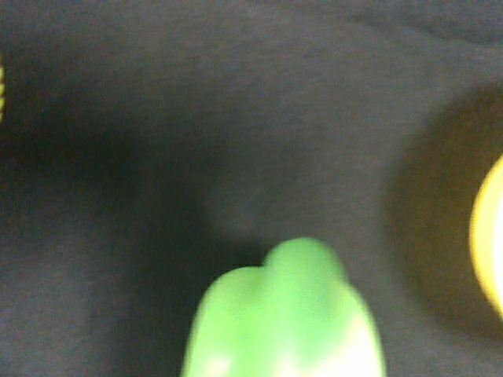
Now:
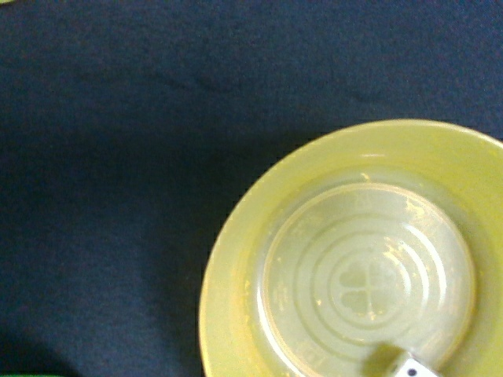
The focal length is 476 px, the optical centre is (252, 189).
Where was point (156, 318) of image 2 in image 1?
[389, 241]
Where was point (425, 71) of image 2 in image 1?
out of view
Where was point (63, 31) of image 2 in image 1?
out of view
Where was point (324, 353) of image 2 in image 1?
out of view
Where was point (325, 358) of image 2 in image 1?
out of view
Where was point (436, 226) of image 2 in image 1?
out of view
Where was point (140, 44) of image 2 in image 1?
out of view
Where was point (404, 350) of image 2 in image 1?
out of view
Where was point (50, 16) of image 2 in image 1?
out of view
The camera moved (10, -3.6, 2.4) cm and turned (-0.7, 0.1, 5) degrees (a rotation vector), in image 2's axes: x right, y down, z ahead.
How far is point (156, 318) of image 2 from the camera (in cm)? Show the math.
Same point in image 1: (389, 241)
Lens distortion: small
With the camera's turn undone = (389, 241) rotated by (0.7, -0.1, -5) degrees = (392, 223)
Disparity in x = 392 - 156 = 236 px
Pixels from centre = 392 - 252 = 140 px
Depth = (focal length × move right - pixels from centre × move ahead) / disparity = (476 × 10 - 140 × 2.4) / 236 = (4760 - 336) / 236 = 4424 / 236 = 18.7 cm
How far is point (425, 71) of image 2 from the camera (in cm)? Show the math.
Same point in image 1: out of view, so can't triangulate
Estimated depth ≈ 18.7 cm
